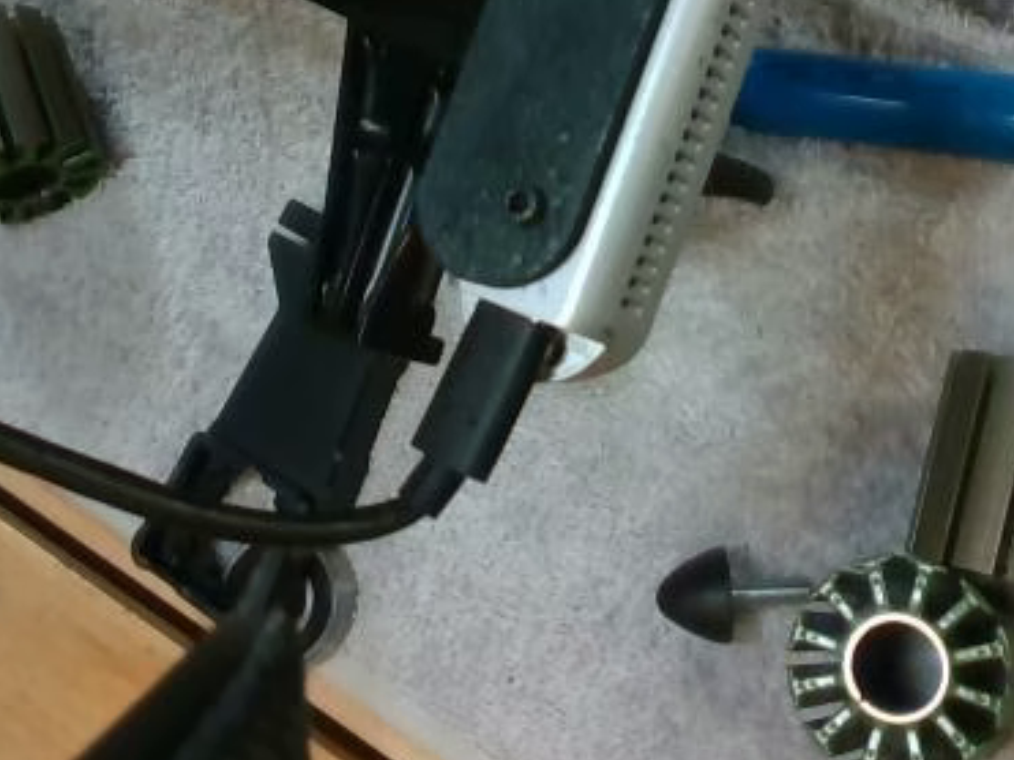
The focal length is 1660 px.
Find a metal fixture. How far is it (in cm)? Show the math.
Pixel: (903, 662)
Edge pixels: (812, 731), (991, 606)
Size in pixels = sqrt((991 - 812)^2 + (731 - 606)^2) = 218 px
Actual size: about 3.9 cm
Depth = focal length * actual size / size in pixels = 1660 * 3.9 / 218 = 29.7 cm
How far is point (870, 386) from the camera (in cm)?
34.9
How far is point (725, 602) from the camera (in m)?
0.335
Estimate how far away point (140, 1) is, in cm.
43.4
